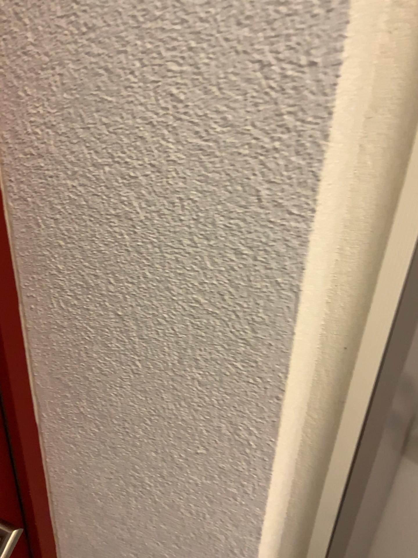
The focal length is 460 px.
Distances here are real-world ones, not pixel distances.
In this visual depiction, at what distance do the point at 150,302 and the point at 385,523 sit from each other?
0.83m

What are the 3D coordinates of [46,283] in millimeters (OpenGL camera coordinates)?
(-171, -11, -488)

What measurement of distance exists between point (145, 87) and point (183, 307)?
0.19 m

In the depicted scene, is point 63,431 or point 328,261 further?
point 63,431

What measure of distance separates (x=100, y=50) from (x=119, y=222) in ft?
0.45

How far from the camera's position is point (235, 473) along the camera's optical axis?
18.9 inches

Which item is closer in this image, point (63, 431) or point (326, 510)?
point (63, 431)

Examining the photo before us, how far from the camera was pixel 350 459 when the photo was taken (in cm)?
77

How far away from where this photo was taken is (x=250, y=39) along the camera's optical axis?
307mm

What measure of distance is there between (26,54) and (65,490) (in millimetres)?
546

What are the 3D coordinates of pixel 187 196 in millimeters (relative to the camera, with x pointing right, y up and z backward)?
(-17, 62, -375)

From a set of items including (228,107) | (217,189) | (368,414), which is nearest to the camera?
(228,107)

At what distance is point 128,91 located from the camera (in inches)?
14.1

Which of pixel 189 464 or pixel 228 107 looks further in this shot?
pixel 189 464

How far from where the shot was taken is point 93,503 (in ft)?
2.04

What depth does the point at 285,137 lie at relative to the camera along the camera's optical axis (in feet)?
1.06

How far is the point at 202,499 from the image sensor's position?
0.52 metres

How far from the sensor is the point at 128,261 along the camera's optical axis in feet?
1.40

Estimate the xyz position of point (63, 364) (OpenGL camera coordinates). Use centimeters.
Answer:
(-17, -10, -53)

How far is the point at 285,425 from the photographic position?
449 millimetres

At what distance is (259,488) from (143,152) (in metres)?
0.35

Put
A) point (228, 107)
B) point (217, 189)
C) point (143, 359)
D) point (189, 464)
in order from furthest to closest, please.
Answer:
point (189, 464) → point (143, 359) → point (217, 189) → point (228, 107)

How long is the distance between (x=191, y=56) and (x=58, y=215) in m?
0.20
